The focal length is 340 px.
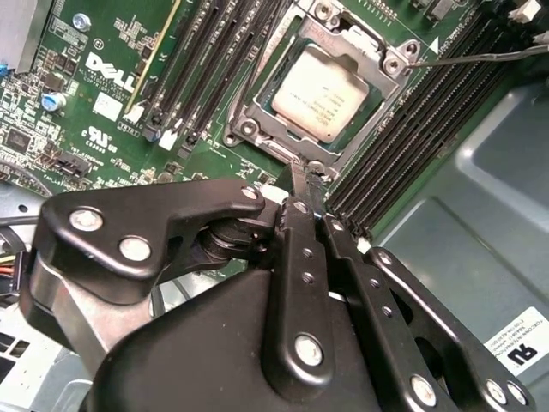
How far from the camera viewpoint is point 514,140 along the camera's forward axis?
0.594ft

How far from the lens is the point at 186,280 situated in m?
0.260

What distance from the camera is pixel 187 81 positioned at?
180 mm

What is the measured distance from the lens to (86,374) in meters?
0.164

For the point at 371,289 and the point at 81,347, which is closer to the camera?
the point at 81,347

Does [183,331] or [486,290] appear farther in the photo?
[486,290]

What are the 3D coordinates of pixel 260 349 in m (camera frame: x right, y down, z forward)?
(-0.003, 0.029, 0.066)

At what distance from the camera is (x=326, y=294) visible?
0.081 m

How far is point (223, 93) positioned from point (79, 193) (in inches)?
4.94

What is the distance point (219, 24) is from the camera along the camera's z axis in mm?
169

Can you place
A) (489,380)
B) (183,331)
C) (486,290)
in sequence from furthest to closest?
(486,290) > (489,380) > (183,331)

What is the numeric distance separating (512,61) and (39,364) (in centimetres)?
31.6

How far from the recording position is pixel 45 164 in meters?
0.199

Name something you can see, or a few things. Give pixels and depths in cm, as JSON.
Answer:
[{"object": "grey case wall", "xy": [480, 190], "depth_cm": 17.8}, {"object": "cpu", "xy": [319, 93], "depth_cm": 18.1}, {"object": "green motherboard", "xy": [107, 142], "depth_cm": 19.5}, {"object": "white sticker", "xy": [519, 341], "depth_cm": 12.8}]

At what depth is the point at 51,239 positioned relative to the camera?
64mm

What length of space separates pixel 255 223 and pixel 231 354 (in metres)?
0.053

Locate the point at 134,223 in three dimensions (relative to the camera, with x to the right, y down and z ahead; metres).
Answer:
(-0.031, 0.004, 0.075)

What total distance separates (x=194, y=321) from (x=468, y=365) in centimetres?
7.1
